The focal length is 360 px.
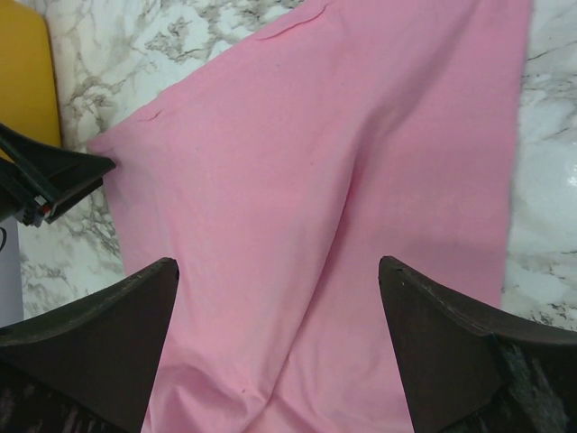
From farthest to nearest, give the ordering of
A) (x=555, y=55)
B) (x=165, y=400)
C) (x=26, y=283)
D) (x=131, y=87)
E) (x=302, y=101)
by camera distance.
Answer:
1. (x=26, y=283)
2. (x=131, y=87)
3. (x=165, y=400)
4. (x=302, y=101)
5. (x=555, y=55)

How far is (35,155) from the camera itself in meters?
0.353

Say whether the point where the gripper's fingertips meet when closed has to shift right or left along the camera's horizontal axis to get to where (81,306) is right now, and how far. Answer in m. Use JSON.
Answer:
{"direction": "left", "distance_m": 0.049}

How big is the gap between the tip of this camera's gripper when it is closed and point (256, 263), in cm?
17.7

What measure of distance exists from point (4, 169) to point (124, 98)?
147 millimetres

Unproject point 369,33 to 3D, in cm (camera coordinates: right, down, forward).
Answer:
(5.5, -13.0, 24.8)

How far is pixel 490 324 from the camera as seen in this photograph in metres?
0.076

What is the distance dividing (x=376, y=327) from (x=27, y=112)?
51.2cm

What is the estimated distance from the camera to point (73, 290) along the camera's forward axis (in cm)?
53.9

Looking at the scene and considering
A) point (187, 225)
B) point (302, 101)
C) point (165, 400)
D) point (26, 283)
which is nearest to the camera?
point (302, 101)

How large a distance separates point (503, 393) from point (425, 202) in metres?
0.186

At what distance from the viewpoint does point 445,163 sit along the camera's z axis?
0.227 meters

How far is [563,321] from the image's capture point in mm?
199

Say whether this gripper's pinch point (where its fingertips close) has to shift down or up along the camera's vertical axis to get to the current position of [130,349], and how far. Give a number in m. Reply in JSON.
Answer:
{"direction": "down", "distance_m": 0.019}

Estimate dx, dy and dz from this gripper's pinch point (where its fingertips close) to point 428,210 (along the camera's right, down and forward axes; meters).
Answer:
(0.098, -0.025, 0.086)

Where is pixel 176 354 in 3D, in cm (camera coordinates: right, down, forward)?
(-13.1, 15.6, 40.2)

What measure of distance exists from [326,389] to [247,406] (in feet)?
0.268

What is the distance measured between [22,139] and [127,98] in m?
0.118

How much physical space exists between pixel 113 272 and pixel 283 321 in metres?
0.278

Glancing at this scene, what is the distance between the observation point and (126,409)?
0.334ft

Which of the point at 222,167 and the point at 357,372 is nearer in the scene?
the point at 357,372

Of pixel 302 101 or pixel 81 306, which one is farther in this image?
pixel 302 101

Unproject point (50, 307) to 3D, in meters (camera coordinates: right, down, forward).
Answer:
(-0.409, 0.150, 0.593)

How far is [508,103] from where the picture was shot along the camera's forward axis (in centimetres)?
20.5

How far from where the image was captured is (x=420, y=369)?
4.01 inches

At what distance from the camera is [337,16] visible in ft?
0.852

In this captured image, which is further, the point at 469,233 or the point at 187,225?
the point at 187,225
